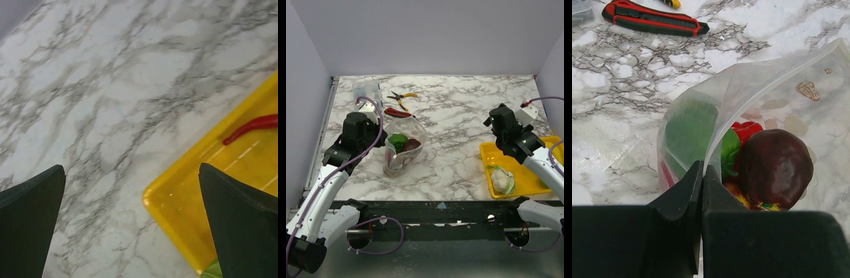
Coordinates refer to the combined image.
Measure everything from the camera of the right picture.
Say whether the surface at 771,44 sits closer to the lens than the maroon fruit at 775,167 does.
no
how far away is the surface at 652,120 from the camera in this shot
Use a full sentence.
Along the camera's viewing axis, the surface at 652,120 is 0.346 m out.
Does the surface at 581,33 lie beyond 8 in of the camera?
yes
